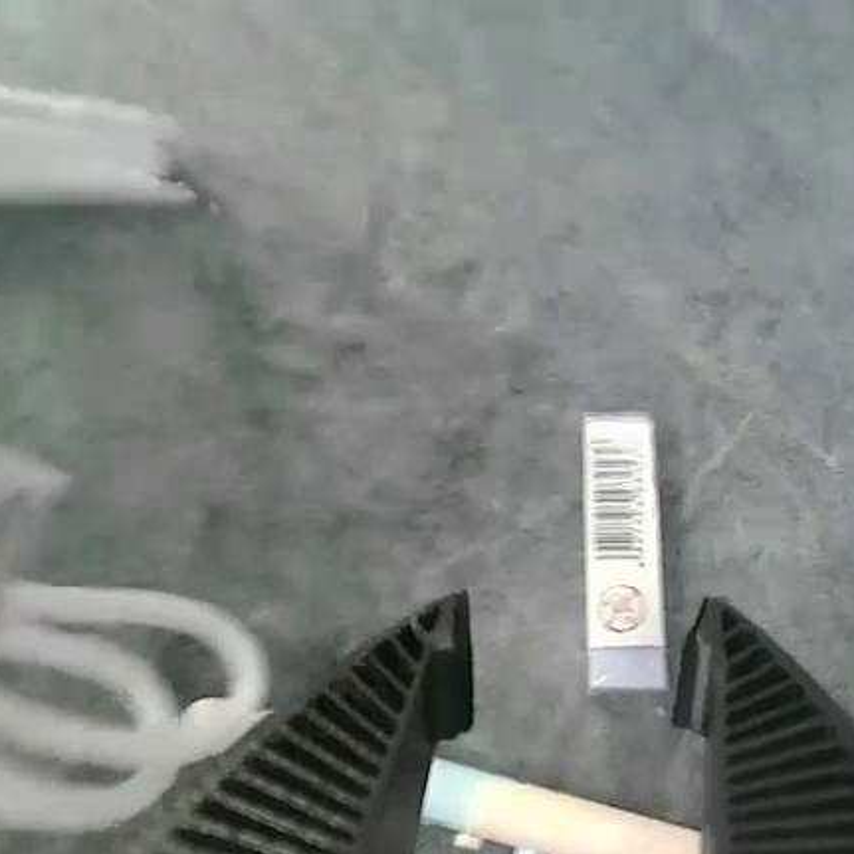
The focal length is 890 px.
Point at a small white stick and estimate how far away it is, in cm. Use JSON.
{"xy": [621, 557], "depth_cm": 20.2}
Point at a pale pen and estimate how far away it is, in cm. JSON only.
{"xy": [567, 829], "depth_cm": 18.2}
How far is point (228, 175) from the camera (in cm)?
24.4
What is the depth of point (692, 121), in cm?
24.7
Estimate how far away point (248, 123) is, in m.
0.25
